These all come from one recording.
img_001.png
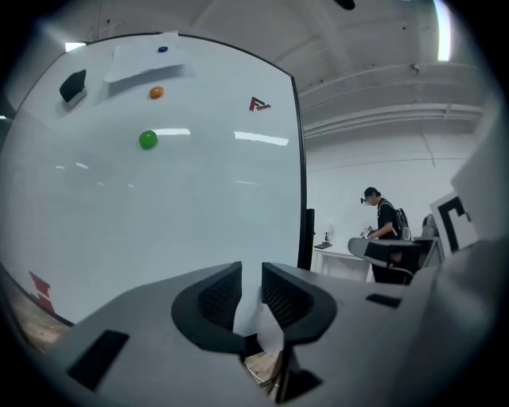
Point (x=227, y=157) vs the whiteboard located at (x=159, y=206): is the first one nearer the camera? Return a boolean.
false

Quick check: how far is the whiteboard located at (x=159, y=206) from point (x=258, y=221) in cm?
17.4

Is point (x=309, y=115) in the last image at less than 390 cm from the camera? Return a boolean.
true

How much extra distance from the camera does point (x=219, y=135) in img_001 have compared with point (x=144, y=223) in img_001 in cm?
6.8

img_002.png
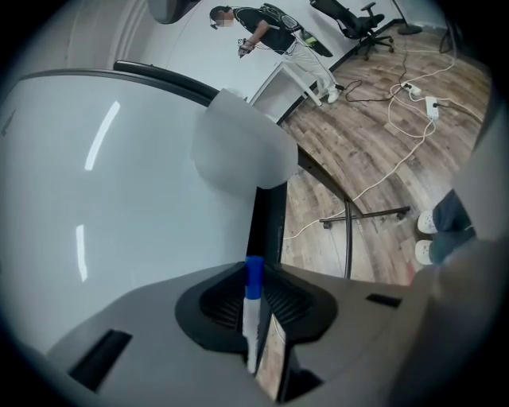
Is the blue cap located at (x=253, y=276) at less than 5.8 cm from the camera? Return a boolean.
false

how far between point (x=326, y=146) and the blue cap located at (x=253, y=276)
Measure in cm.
139.7

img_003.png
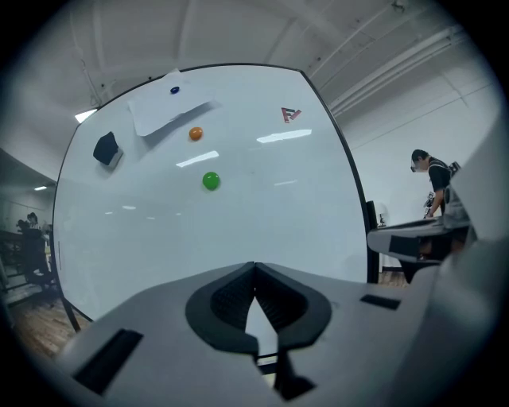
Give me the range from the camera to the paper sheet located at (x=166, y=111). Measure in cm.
23.2

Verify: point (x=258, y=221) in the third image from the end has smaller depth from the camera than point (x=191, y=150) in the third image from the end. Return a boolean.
false

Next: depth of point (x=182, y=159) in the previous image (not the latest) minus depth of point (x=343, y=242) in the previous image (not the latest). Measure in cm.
-70.5

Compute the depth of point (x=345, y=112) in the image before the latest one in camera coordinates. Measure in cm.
90.6

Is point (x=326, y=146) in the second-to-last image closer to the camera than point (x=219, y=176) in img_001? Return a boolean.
false

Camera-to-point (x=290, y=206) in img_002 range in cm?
139.7

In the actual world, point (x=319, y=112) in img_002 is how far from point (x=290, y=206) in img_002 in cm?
129.4

